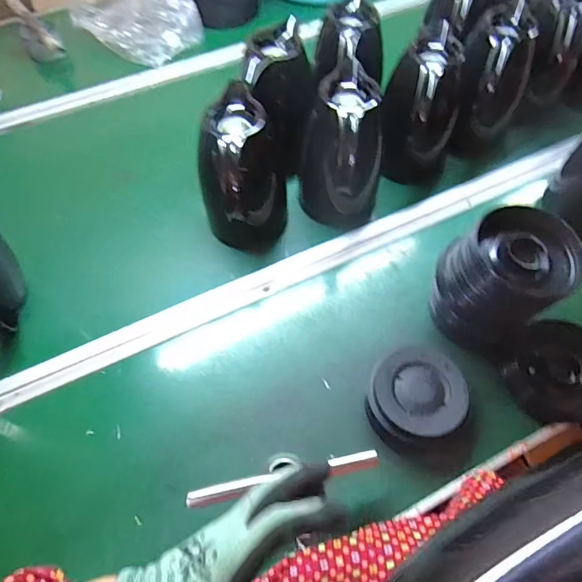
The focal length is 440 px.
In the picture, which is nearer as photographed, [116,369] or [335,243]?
[116,369]

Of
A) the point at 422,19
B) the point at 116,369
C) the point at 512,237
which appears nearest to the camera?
the point at 512,237

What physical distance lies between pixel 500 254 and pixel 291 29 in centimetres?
44.0

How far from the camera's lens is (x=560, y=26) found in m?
0.65

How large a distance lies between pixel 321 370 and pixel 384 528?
20.5 centimetres

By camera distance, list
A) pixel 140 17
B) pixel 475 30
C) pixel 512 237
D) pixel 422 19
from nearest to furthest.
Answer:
pixel 512 237, pixel 475 30, pixel 422 19, pixel 140 17

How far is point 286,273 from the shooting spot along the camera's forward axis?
0.65 metres

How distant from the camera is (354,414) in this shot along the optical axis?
0.55 meters

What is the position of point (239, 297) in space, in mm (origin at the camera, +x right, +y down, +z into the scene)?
(-75, 10, 636)

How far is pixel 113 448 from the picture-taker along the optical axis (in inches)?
20.97

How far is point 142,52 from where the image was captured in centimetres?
90.8

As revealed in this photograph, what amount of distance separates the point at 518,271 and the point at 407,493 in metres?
0.29

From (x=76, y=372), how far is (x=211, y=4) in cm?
82.9

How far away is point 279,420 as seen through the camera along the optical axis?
0.54 m

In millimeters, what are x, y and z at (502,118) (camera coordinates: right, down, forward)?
(358, -291, 738)

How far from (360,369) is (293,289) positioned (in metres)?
0.15

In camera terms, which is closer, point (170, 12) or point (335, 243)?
point (335, 243)

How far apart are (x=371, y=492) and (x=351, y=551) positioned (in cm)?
10.4

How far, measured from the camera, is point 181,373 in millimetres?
573

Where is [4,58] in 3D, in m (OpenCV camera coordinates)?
(-0.620, -0.503, 0.945)

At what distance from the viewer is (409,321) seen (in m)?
0.61

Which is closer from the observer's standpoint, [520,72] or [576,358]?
[576,358]

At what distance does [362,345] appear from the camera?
0.59 m
